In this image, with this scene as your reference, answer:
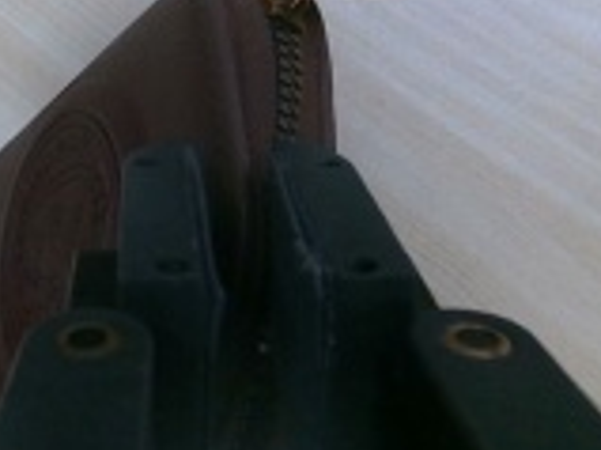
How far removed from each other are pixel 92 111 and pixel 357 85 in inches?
2.92

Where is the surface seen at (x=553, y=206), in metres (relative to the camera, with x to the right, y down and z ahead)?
(0.063, -0.005, 0.222)

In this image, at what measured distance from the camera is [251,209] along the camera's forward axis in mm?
117

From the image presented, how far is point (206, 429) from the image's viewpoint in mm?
85

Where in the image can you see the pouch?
(115, 175)

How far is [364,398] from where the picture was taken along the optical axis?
8.4cm

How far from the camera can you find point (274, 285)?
10.0 centimetres

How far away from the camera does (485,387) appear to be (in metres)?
0.07

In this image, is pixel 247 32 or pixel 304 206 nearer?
pixel 304 206

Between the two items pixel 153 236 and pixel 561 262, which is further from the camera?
pixel 561 262

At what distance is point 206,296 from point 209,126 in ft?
0.17

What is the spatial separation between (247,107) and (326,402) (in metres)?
0.06

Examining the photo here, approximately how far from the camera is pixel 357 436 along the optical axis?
85 mm

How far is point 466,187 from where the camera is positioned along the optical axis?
220mm

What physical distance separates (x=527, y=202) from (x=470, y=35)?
0.04m

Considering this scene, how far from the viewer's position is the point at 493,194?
0.22 meters

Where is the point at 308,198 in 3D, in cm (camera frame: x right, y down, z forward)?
(0.1, -0.3, 9.6)
